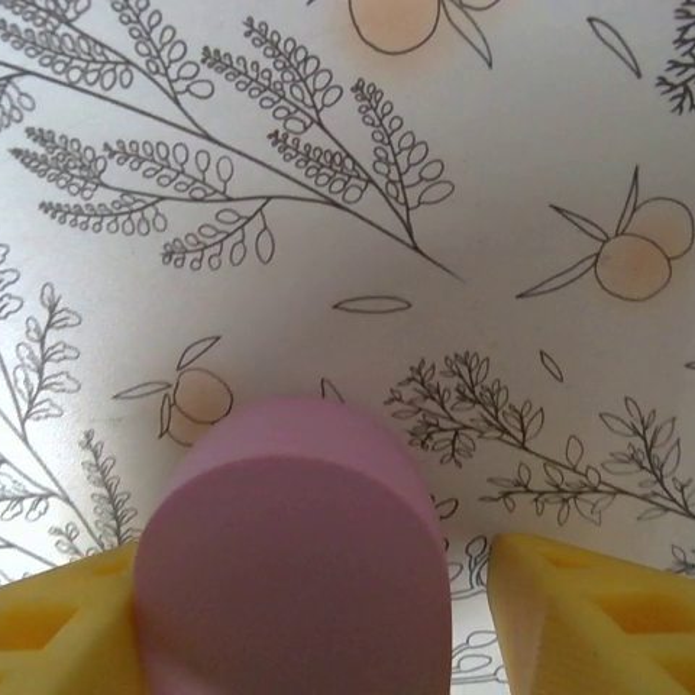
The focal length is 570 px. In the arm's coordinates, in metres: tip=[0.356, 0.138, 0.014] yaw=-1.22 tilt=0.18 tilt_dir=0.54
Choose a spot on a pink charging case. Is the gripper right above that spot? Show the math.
Pink charging case: at (296, 550)
Where the gripper would land: (335, 562)
Gap right in the image ≈ -0.004 m
Gap up in the image ≈ 0.018 m
Image right, in the arm's axes = (cos(yaw), sin(yaw)) = (cos(-1.22), sin(-1.22)) = (0.344, -0.939)
Image up, in the arm's axes = (-sin(yaw), cos(yaw)) = (0.939, 0.344)
Move = gap right * image right + gap up * image up = -0.004 * (0.344, -0.939) + 0.018 * (0.939, 0.344) = (0.016, 0.010) m
New position = tip + move = (0.356, 0.138) + (0.016, 0.010) = (0.372, 0.148) m
Length of the move = sqrt(0.016^2 + 0.010^2) = 0.019 m
Lined up (within 0.02 m)? 0.019 < 0.02, so yes
